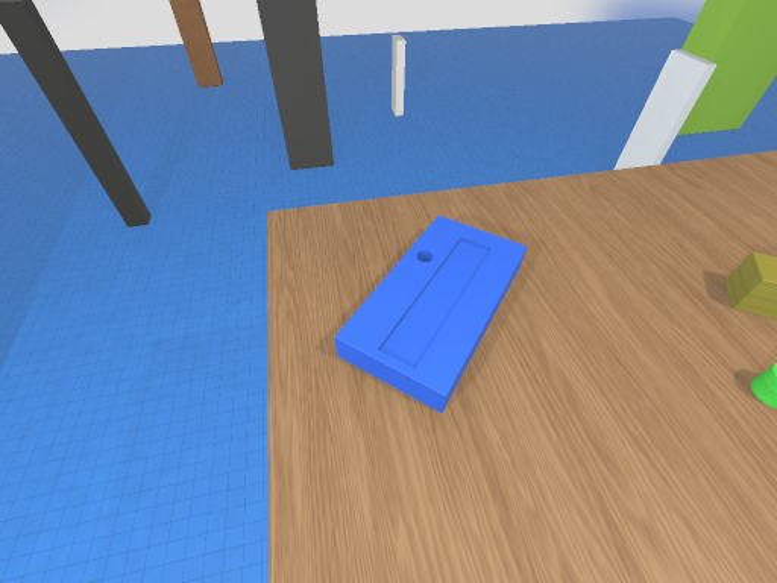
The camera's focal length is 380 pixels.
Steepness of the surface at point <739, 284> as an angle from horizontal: 90 degrees
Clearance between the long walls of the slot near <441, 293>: 0.031 m
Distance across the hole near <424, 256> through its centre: 0.015 m
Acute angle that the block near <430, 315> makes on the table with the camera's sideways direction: 59 degrees
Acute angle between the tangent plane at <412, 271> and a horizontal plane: 0 degrees
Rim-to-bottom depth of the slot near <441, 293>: 0.004 m
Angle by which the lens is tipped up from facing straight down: 42 degrees
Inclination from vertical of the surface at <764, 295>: 0 degrees
